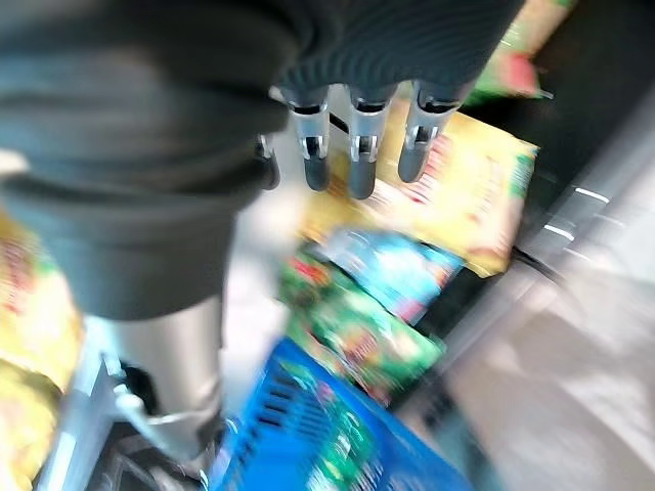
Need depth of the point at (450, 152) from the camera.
445 mm
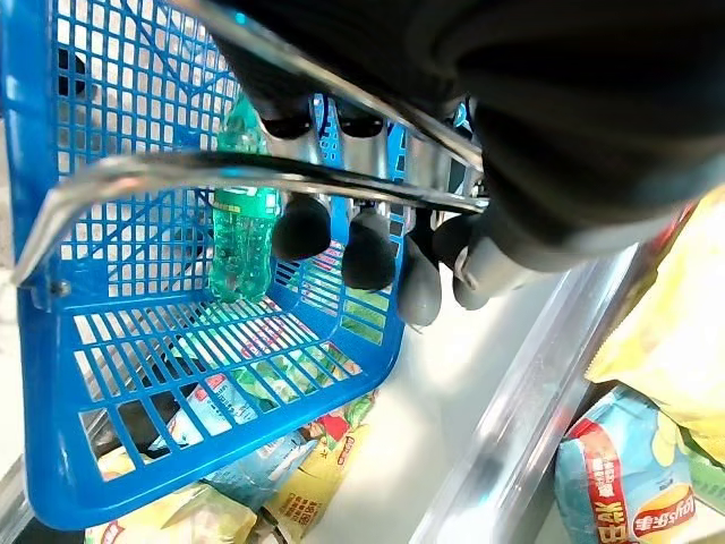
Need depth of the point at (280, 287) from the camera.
403 mm
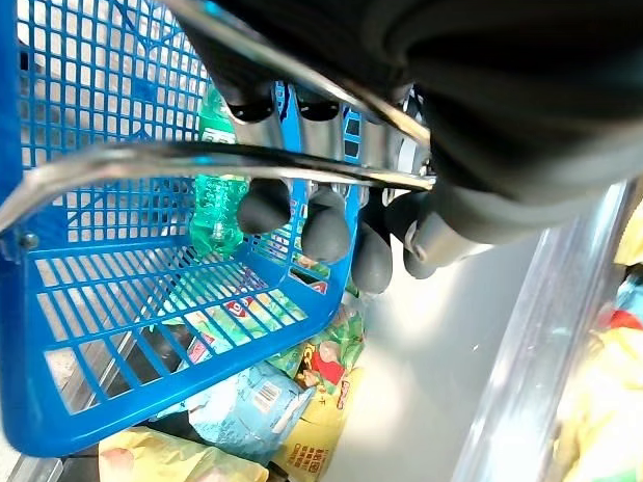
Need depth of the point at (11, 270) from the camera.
143 mm
